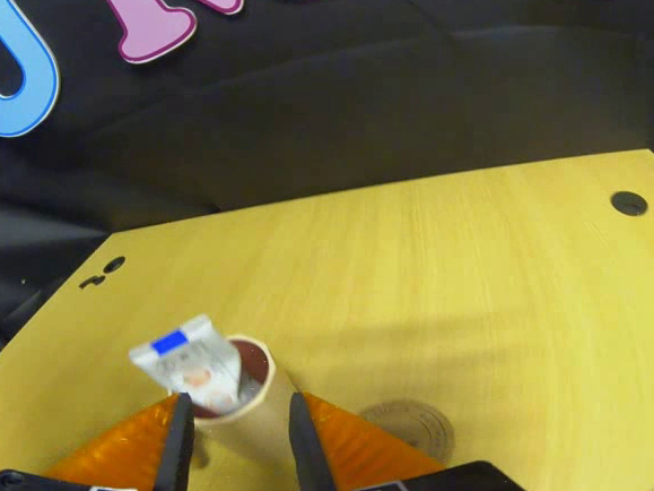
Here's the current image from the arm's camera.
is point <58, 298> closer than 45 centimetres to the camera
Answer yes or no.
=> no
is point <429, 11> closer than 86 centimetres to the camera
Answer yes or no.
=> yes
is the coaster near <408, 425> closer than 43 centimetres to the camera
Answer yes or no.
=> yes
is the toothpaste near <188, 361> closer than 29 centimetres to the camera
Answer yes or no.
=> yes
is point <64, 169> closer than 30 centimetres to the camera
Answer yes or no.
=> no
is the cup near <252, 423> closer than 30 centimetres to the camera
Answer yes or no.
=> yes
